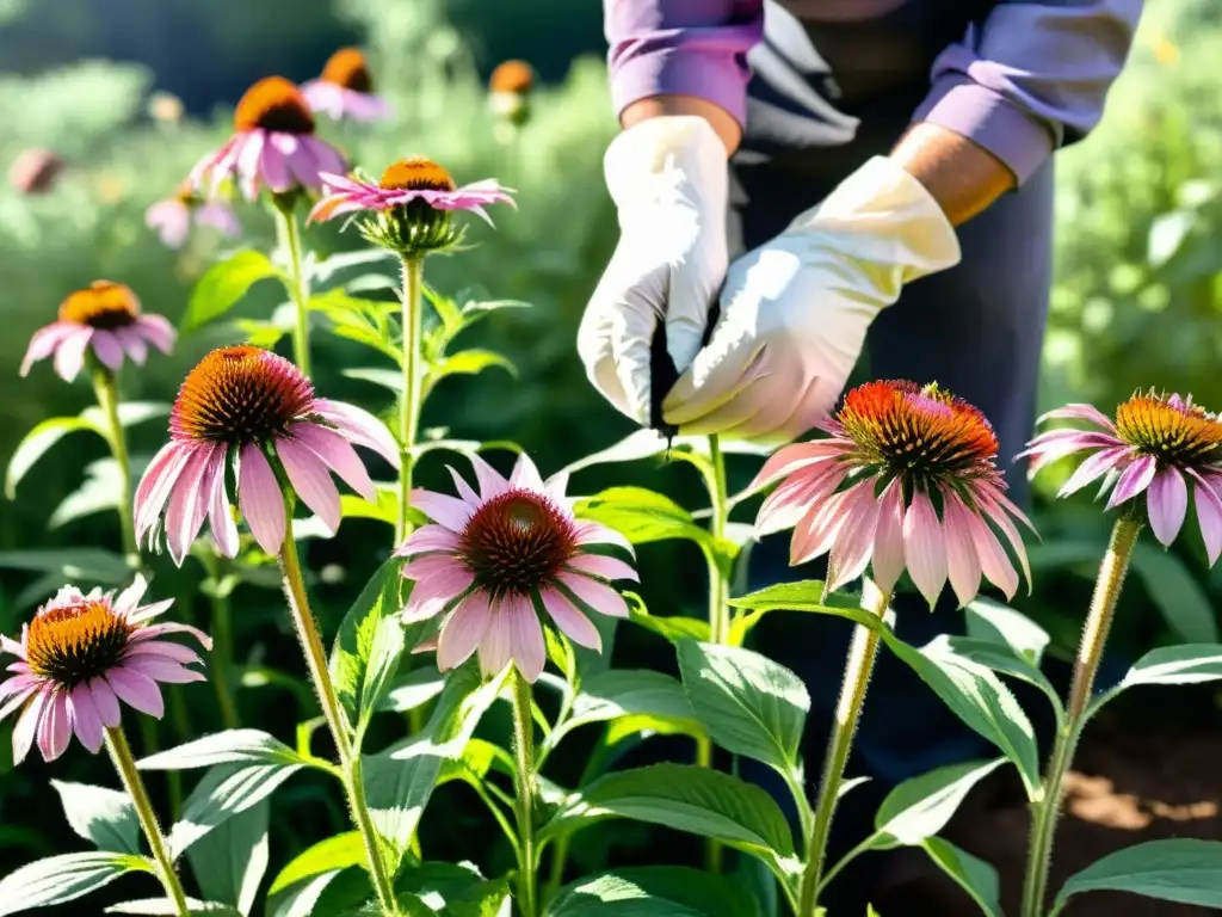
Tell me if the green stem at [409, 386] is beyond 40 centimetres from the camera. Yes.
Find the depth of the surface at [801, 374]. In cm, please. 107.4
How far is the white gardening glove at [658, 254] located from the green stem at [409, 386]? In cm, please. 18.6
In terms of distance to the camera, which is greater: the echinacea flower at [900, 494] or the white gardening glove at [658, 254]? white gardening glove
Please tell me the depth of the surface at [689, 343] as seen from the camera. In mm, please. 1078
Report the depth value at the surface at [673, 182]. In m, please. 1.156
